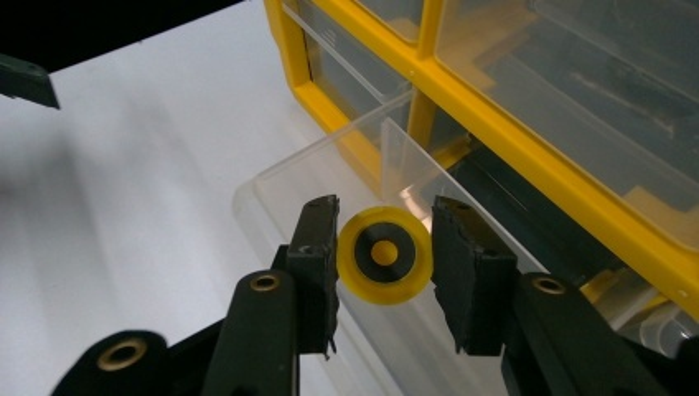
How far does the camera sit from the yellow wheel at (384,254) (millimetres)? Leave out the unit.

87

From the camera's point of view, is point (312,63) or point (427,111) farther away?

point (312,63)

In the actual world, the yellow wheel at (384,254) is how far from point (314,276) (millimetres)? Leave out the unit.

22

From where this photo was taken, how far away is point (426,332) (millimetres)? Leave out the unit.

210

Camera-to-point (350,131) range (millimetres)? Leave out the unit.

161

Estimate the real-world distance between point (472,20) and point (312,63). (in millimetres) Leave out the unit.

164

